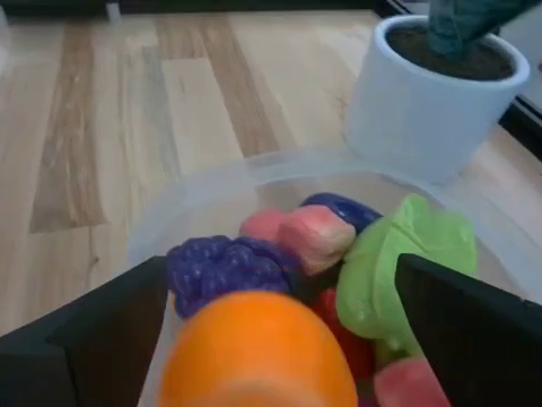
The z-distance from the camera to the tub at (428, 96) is 8 inches.
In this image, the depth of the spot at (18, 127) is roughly 10 inches.
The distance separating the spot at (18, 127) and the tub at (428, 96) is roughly 11 inches.
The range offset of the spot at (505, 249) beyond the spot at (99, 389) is 6 inches.
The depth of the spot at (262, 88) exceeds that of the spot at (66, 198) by 4 inches.
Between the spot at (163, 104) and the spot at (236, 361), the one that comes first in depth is the spot at (236, 361).
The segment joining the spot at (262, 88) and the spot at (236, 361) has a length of 11 inches.
